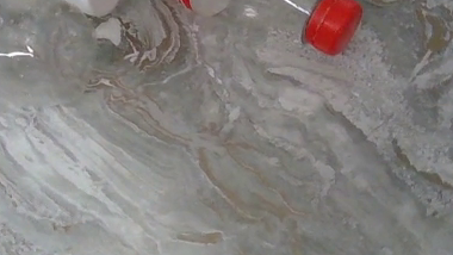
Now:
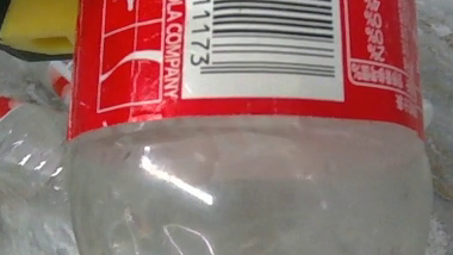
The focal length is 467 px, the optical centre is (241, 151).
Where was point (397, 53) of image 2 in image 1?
moved
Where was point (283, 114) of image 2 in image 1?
out of view
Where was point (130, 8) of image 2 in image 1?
out of view
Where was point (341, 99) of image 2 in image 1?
out of view
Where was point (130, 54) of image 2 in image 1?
out of view
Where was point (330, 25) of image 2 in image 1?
out of view
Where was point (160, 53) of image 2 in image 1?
out of view
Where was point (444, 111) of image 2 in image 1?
out of view
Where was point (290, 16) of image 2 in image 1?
out of view
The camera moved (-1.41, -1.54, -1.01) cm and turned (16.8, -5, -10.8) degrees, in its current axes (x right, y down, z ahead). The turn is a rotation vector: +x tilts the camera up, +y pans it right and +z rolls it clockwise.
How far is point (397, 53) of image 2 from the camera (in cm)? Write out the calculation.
In image 1: it moved, so can't triangulate
Estimated depth ≈ 7.0 cm
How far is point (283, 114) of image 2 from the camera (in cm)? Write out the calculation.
In image 1: out of view, so can't triangulate
Estimated depth ≈ 6.1 cm
